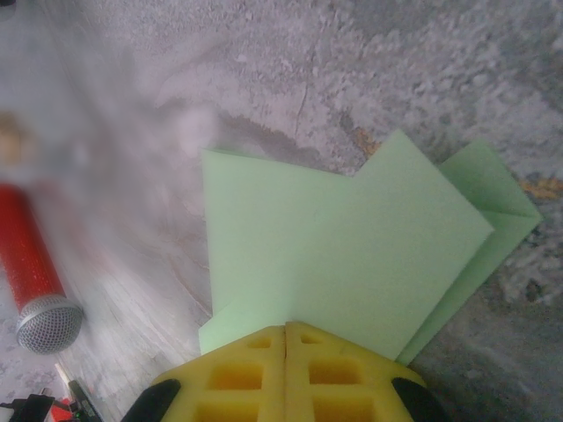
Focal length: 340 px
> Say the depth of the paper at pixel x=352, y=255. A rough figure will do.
7 centimetres
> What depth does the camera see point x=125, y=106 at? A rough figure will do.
14 centimetres
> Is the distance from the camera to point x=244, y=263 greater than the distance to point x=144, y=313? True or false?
false
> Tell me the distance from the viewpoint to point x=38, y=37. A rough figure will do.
21 centimetres
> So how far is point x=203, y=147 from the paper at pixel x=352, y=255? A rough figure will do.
6 centimetres
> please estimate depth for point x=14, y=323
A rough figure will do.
64 centimetres
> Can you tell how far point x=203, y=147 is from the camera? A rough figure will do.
10 centimetres
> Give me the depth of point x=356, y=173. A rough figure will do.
7 centimetres
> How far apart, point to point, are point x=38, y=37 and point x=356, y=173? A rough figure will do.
24 centimetres
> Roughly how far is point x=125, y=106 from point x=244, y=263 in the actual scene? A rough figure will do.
9 centimetres
